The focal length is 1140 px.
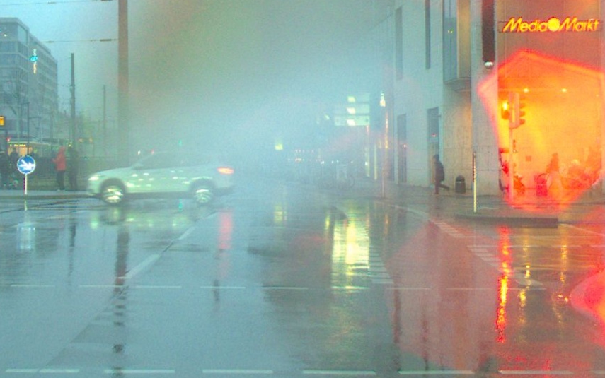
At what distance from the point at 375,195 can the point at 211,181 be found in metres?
23.9

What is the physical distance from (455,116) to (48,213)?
20147 millimetres

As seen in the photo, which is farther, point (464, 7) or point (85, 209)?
point (464, 7)

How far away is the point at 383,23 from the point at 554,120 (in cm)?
997

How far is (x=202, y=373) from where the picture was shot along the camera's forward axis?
786 cm

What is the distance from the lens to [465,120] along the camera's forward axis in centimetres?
5129

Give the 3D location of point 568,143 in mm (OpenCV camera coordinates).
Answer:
(11981, -1943, 51817)

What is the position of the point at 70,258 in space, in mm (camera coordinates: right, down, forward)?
(-7991, 2300, 39189)

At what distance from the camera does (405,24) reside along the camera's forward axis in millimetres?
59260

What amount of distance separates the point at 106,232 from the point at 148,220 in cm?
627

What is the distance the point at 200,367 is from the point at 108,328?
186cm

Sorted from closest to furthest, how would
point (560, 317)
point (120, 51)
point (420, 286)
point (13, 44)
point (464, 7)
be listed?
point (560, 317)
point (13, 44)
point (120, 51)
point (464, 7)
point (420, 286)

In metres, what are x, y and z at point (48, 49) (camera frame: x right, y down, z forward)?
(-8.71, -4.57, 38.86)

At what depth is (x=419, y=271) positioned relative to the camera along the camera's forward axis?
56.4m

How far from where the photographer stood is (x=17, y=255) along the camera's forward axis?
38.8 m

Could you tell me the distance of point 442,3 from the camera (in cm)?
5129

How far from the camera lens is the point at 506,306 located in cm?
4923

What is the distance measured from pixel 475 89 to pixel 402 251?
13.0m

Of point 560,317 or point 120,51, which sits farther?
point 120,51

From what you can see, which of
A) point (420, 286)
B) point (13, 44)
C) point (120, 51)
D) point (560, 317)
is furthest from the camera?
point (420, 286)

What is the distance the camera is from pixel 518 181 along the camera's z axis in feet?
157

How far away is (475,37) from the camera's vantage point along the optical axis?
45.8 metres

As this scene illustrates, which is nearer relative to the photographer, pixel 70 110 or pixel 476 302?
pixel 70 110
